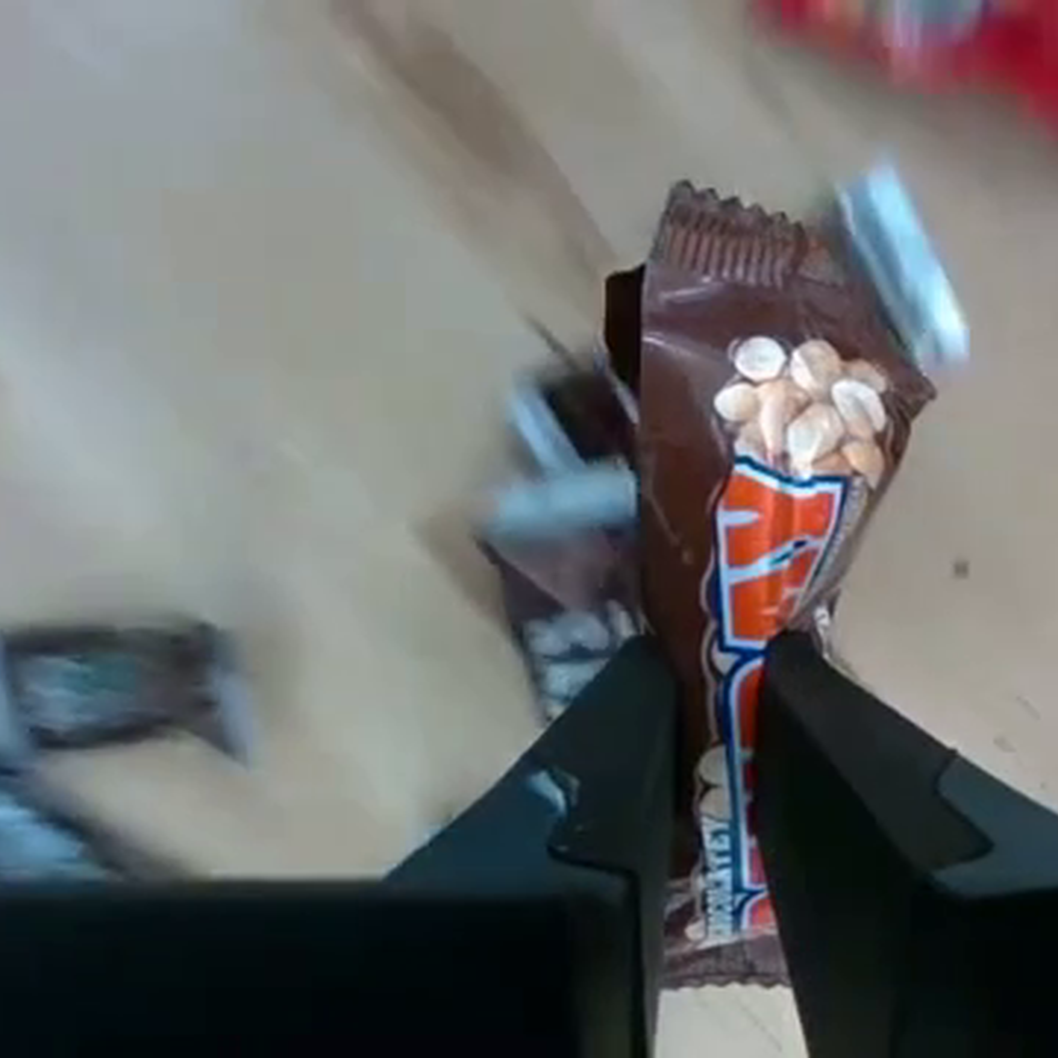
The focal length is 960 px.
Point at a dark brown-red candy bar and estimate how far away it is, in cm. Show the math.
Pixel: (69, 686)
Edge pixels: (98, 624), (98, 745)
Span in pixels = 745 − 624 = 121 px
True span ≈ 2.4 cm
Distance = focal length × true span / span in pixels = 960 × 2.4 / 121 = 19.0 cm
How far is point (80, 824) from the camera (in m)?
0.203
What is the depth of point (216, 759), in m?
0.196
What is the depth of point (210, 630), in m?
0.191
